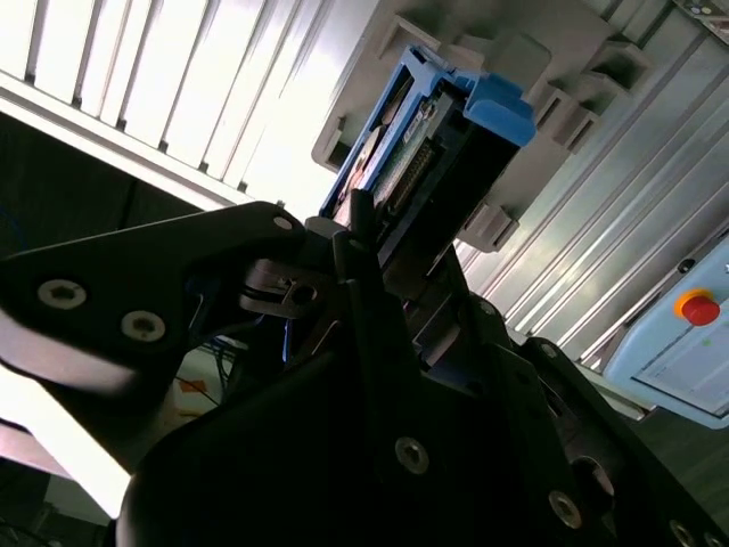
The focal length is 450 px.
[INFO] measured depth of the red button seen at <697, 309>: 43.0 centimeters
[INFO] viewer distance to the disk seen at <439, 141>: 12.8 centimeters
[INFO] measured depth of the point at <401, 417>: 7.3 centimeters
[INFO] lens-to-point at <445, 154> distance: 12.6 centimeters
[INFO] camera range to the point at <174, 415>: 7.3 centimeters
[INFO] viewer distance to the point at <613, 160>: 41.7 centimeters
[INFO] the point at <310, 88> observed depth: 38.8 centimeters
